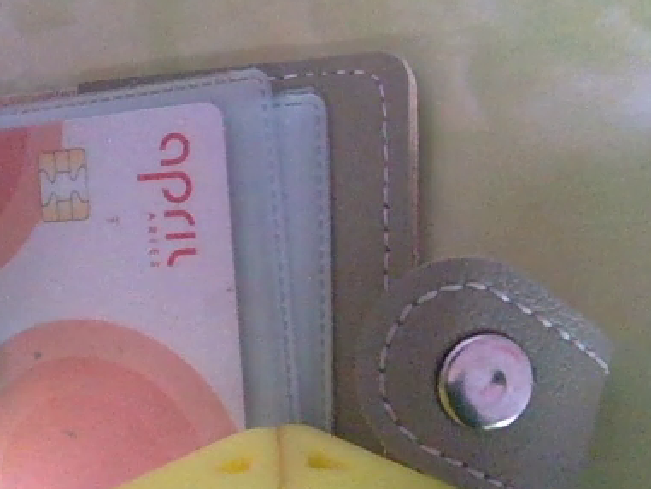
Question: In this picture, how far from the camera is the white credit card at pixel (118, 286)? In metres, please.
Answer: Approximately 0.098 m

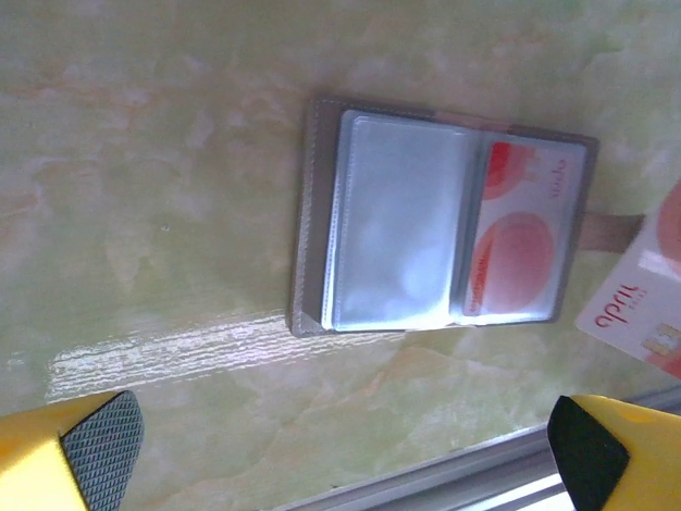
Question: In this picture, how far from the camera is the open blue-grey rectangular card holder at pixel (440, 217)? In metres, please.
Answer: Approximately 0.196 m

